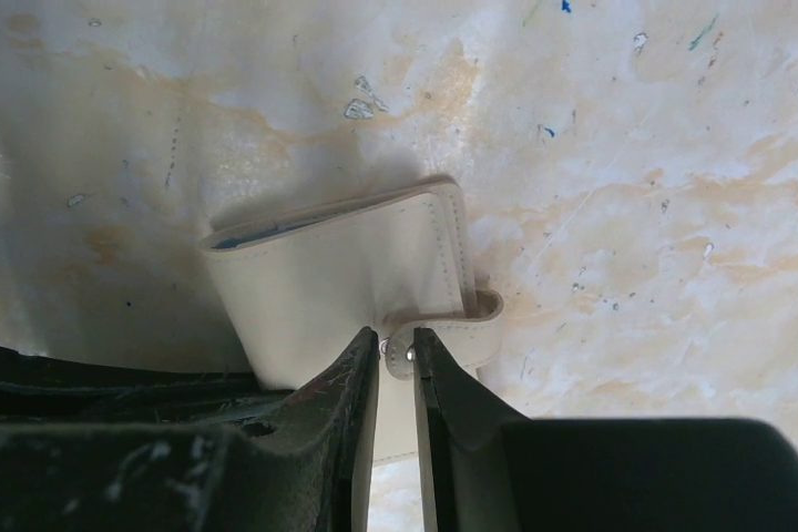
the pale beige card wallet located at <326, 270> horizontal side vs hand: Left.
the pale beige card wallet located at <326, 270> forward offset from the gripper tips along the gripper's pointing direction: 1.1 centimetres.
